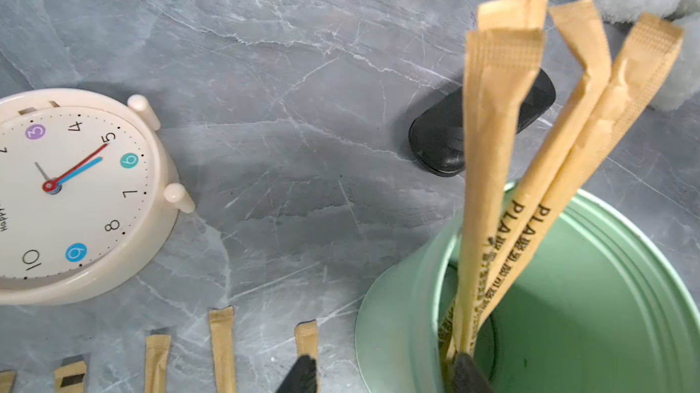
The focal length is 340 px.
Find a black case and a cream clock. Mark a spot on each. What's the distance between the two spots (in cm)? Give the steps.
Black case: at (443, 138), depth ≈ 27.2 cm
Cream clock: at (42, 194), depth ≈ 20.0 cm
Gap across the image ≈ 25.3 cm
Depth gap = 27.2 − 20.0 = 7.2 cm
Distance = √(gap across the image² + depth gap²) = √(25.3² + 7.2²) = 26.3 cm
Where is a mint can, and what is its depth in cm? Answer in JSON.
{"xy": [600, 320], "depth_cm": 14.9}
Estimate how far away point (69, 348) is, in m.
0.199
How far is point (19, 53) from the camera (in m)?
0.257
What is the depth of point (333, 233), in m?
0.257
